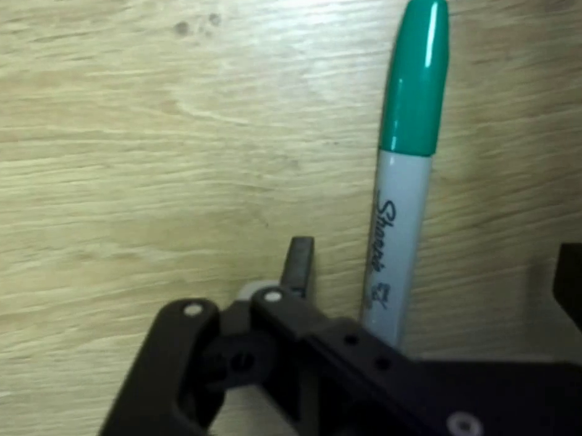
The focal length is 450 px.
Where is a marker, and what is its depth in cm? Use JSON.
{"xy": [421, 55], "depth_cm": 15.4}
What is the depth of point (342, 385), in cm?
8.5
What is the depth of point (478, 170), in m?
0.181
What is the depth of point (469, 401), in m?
0.075
